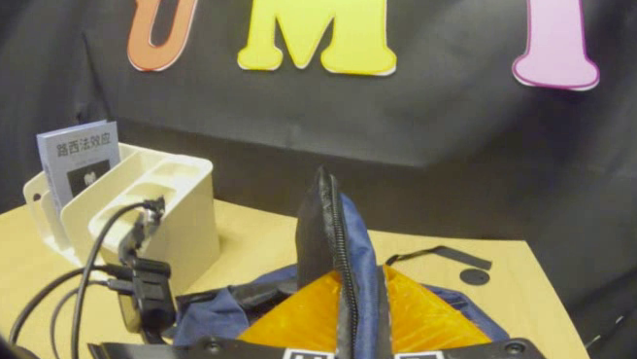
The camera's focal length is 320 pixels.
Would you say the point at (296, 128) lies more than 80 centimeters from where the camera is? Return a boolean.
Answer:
false
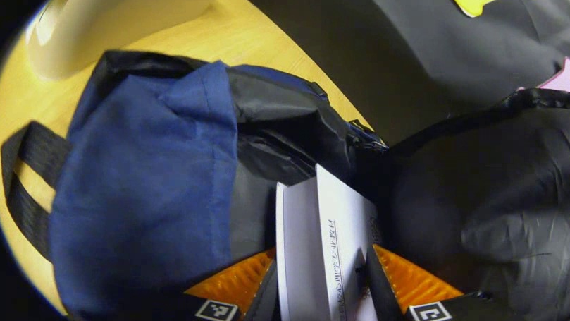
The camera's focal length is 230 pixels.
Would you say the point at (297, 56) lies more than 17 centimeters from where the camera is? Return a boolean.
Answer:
true
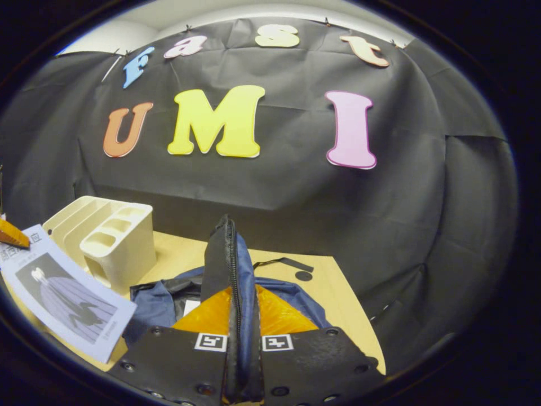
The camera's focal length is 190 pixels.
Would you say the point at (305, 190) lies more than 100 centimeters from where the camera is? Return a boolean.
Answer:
false
